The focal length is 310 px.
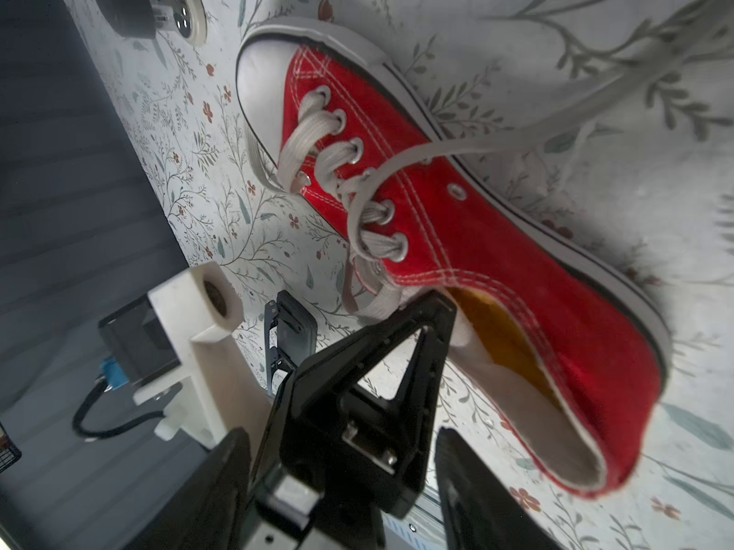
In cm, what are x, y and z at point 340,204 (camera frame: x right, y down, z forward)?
(-1.3, -3.2, 14.7)

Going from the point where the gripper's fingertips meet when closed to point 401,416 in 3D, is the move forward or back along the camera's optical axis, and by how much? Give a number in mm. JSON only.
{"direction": "forward", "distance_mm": 42}

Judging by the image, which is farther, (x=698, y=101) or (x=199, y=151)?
(x=199, y=151)

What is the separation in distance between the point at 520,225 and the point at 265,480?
5.08 inches

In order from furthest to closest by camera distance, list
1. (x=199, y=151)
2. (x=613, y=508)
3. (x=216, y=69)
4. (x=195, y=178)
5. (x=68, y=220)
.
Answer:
(x=68, y=220), (x=195, y=178), (x=199, y=151), (x=216, y=69), (x=613, y=508)

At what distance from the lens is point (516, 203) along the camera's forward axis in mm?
147

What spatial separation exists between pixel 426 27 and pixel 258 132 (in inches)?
4.24

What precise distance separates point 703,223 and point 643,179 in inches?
0.88

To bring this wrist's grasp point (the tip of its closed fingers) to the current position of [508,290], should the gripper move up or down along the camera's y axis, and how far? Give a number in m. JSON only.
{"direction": "up", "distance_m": 0.044}

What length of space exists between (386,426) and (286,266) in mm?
208

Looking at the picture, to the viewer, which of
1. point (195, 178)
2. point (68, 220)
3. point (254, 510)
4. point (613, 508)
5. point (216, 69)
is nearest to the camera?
point (254, 510)

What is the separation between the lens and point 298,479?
0.101m

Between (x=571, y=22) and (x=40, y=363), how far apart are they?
672 millimetres

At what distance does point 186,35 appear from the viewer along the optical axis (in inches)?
9.44

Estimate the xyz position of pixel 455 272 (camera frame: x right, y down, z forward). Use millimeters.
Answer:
(31, -1, 114)

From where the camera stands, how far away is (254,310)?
16.24 inches

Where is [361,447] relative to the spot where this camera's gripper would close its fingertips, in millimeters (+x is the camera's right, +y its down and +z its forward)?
(4, 15, 29)

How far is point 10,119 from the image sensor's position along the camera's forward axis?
39.9 cm

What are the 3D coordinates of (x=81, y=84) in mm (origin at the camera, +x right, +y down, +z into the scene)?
(-455, -283, 454)

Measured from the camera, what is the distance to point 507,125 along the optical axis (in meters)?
0.136

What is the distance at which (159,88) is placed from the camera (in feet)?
1.079

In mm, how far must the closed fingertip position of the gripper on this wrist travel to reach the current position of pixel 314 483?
24

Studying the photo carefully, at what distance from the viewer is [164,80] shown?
1.025 ft

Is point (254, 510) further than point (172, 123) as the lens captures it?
No

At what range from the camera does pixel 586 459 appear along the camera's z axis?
11.4 centimetres

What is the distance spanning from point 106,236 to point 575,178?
0.625m

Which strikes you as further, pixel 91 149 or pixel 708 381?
pixel 91 149
